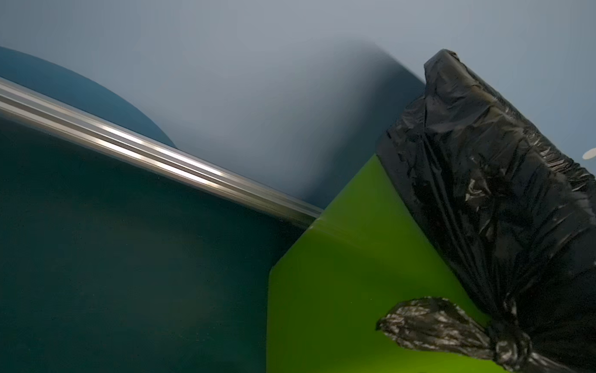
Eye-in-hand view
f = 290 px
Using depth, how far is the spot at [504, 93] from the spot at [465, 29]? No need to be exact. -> I get 13 centimetres.
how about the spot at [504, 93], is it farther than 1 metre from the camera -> no
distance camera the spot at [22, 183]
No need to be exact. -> Close to 34 centimetres.
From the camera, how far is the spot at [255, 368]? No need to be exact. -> About 39 centimetres.
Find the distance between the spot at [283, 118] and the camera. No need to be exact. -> Roughly 45 centimetres from the viewpoint.
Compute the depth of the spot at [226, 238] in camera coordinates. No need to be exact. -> 49 centimetres or so.
